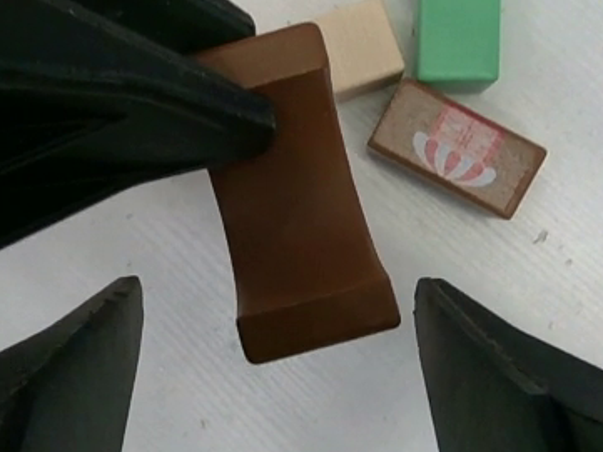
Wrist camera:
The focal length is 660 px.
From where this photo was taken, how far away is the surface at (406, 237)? 27.0 centimeters
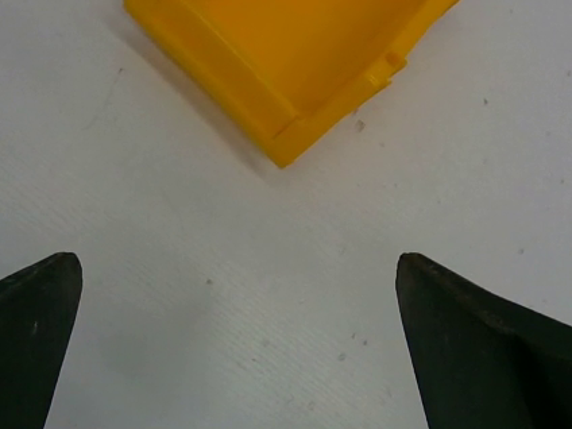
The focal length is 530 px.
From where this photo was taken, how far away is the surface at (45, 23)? 27.1 centimeters
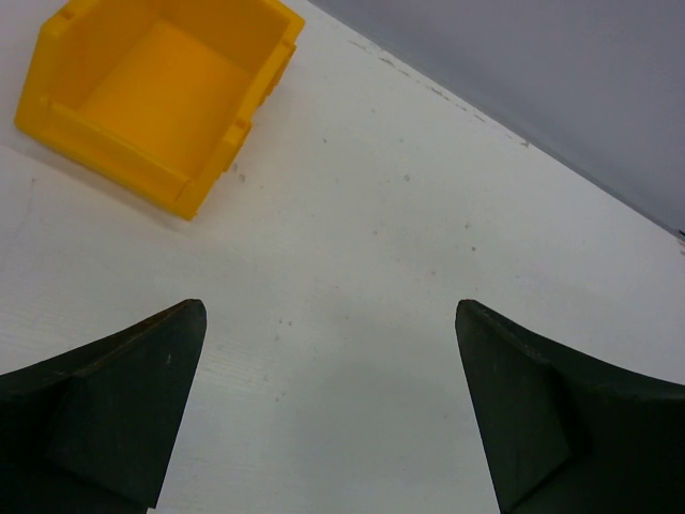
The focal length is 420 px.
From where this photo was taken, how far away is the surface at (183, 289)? 30.1 centimeters
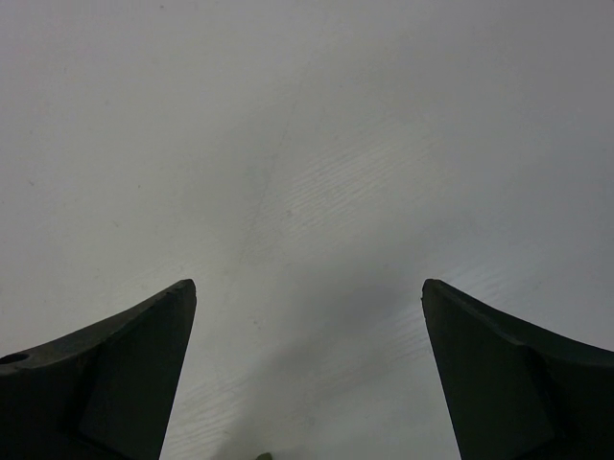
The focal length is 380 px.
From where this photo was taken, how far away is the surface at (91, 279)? 28.7 centimeters
